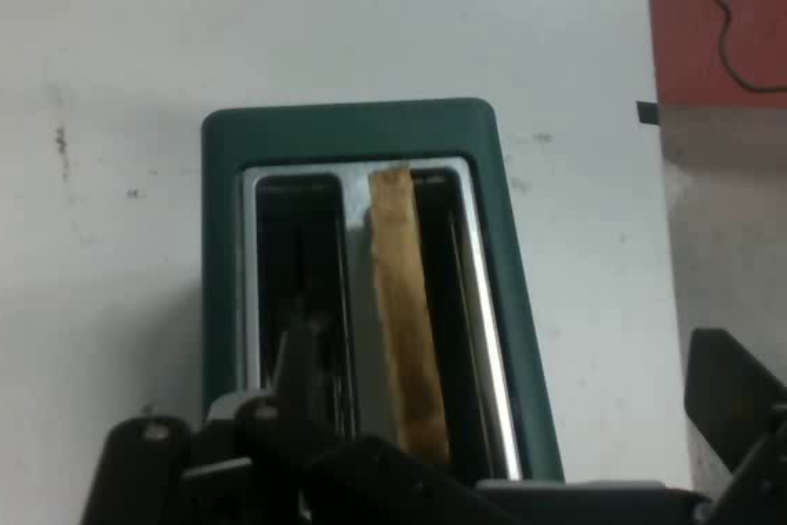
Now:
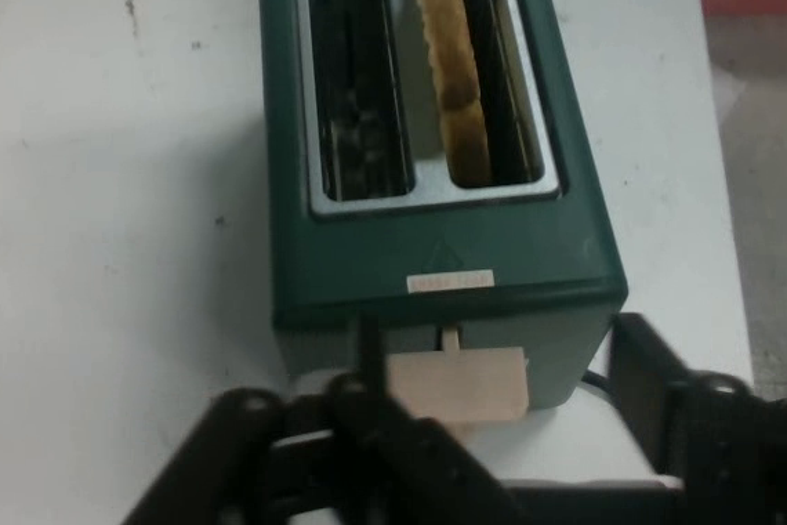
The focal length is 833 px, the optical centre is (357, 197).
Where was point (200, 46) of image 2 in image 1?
[137, 194]
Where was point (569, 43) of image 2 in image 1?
[528, 214]
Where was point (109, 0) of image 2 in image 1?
[40, 134]
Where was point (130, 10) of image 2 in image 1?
[61, 148]
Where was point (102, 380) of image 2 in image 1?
out of view
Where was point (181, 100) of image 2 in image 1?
[112, 258]
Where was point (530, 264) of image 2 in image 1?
out of view
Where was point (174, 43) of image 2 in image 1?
[109, 189]
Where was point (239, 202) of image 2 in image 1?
[169, 386]
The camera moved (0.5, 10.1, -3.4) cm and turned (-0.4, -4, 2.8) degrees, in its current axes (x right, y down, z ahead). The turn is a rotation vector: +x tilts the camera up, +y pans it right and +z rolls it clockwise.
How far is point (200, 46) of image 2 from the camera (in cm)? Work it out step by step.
In image 1: (137, 194)
Lens distortion: small
With the camera's turn undone = (137, 194) rotated by (0.4, 4, -2.8) degrees = (198, 197)
Shift in y = 197 - 46 = 151 px
Pixels from centre = 197 - 197 = 0 px
Depth = (focal length × move down - pixels from centre × move ahead) / shift = (833 × 10.1 - 0 × (-3.4)) / 151 = (8413.3 - 0) / 151 = 8413.3 / 151 = 55.7 cm
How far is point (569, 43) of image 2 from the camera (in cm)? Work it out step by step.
In image 1: (528, 214)
Lens distortion: small
With the camera's turn undone = (528, 214) rotated by (0.4, 4, -2.8) degrees = (590, 198)
Shift in y = 198 - 43 = 155 px
Pixels from centre = 198 - 197 = 1 px
Depth = (focal length × move down - pixels from centre × move ahead) / shift = (833 × 10.1 - 1 × (-3.4)) / 155 = (8413.3 - (-3.4)) / 155 = 8416.7 / 155 = 54.3 cm
